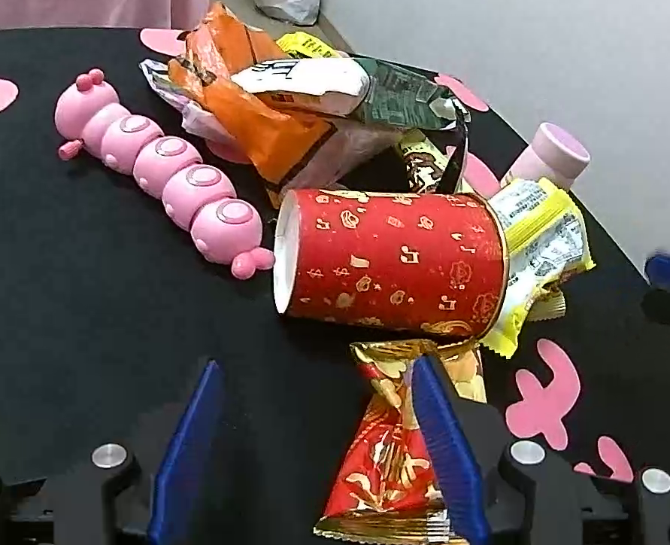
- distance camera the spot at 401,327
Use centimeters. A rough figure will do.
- about 18 cm
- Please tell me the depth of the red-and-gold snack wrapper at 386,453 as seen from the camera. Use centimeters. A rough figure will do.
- about 15 cm
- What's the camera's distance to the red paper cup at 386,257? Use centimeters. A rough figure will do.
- about 17 cm
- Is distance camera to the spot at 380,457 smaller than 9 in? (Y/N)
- Y
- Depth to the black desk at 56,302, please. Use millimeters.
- about 156 mm
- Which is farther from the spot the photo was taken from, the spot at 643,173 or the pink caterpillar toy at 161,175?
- the spot at 643,173
